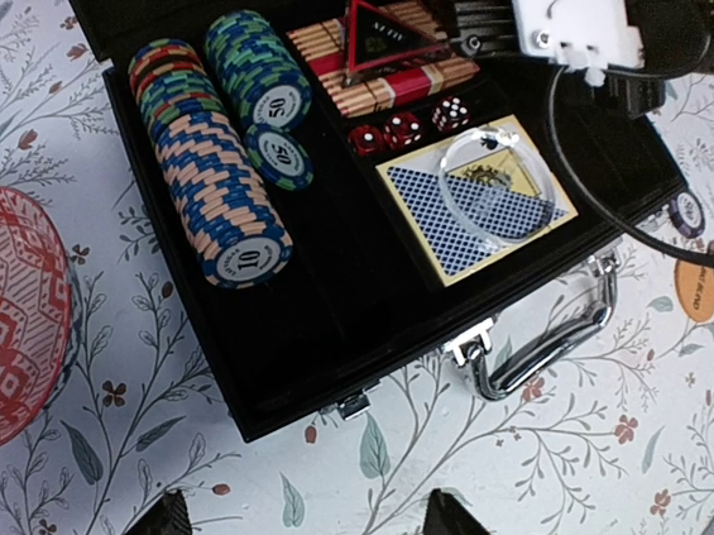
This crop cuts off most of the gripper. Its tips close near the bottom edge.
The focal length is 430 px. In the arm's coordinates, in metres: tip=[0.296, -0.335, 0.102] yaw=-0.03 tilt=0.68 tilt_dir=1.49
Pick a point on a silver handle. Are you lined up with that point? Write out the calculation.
Silver handle: pixel (470, 348)
Where the gripper would land if lowered vertically: (299, 459)
Gap right in the picture ≈ 0.073 m
Gap up in the picture ≈ 0.048 m
Picture right, in the arm's axes = (cos(yaw), sin(yaw)) = (cos(-0.03), sin(-0.03)) = (1.000, -0.030)
Picture up, in the arm's axes = (-sin(yaw), cos(yaw)) = (0.030, 1.000)
Move = gap right × picture right + gap up × picture up = 0.073 × (1.000, -0.030) + 0.048 × (0.030, 1.000) = (0.074, 0.046) m
Target = tip + move = (0.296, -0.335) + (0.074, 0.046) = (0.370, -0.289) m
Distance to move = √(0.074² + 0.046²) = 0.087 m
Lined up (within 0.02 m)? 0.087 ≥ 0.02, so no
